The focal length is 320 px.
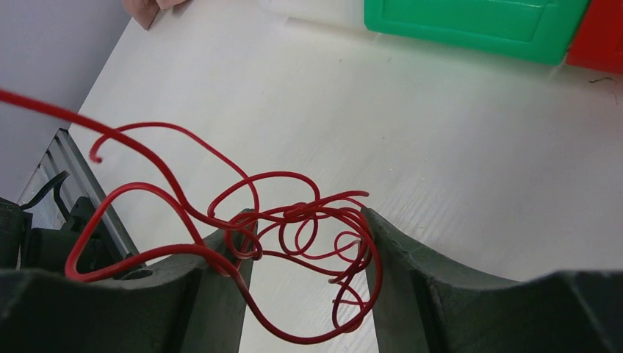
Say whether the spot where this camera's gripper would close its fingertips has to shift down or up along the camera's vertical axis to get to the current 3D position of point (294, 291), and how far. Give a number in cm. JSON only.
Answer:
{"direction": "down", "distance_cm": 6.6}

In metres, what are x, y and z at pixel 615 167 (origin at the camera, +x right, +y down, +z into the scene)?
(0.151, -0.005, 0.156)

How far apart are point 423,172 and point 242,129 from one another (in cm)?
17.7

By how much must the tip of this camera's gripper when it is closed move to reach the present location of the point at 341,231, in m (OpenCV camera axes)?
(0.024, 0.021, 0.074)

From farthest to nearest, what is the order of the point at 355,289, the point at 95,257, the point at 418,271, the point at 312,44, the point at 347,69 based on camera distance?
the point at 95,257, the point at 312,44, the point at 347,69, the point at 355,289, the point at 418,271

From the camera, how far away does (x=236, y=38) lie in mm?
350

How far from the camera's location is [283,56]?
303mm

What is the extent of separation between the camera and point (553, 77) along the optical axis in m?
0.180

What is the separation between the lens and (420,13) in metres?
0.191

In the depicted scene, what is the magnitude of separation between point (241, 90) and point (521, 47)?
240 mm

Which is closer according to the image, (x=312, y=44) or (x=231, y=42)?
(x=312, y=44)

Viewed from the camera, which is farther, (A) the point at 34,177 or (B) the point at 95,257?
(A) the point at 34,177

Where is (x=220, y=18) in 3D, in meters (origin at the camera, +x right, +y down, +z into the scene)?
(-0.106, -0.189, 0.376)

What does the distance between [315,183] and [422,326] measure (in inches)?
7.11

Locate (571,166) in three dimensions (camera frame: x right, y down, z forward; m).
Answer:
(0.137, -0.006, 0.165)

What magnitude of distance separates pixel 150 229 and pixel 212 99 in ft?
0.510

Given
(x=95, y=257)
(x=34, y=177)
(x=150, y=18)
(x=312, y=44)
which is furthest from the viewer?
(x=34, y=177)

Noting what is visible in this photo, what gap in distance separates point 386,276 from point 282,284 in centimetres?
15.2

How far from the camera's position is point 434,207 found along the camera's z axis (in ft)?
0.639

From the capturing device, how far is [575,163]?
16.4cm

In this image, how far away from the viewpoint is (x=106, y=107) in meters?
0.476

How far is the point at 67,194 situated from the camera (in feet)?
1.525

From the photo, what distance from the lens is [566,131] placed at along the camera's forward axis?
170 millimetres

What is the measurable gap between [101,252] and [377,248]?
0.357m

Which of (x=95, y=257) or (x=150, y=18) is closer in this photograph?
(x=95, y=257)

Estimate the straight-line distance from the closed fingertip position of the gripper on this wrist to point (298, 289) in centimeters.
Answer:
10.2

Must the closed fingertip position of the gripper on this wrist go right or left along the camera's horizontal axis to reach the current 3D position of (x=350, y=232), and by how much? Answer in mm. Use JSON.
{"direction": "right", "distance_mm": 30}
